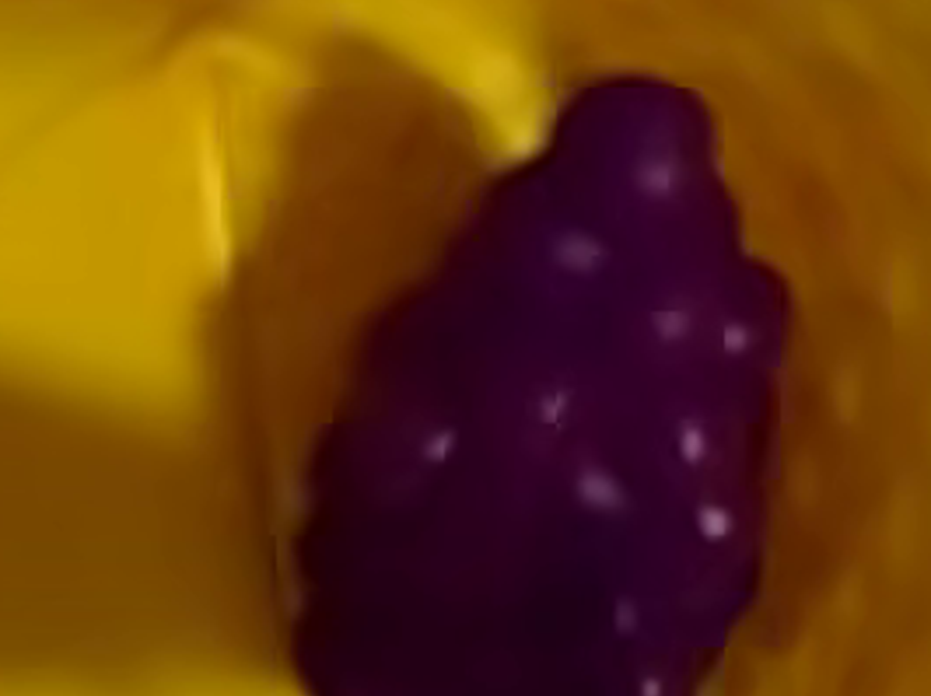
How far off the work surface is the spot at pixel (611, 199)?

40 millimeters

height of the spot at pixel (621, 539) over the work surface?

51 millimeters

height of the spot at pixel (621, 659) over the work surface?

51 millimeters

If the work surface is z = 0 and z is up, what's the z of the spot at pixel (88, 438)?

0 millimeters

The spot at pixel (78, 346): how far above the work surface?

0 millimeters

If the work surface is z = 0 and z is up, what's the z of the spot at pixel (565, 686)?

51 millimeters

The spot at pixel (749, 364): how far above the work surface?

43 millimeters

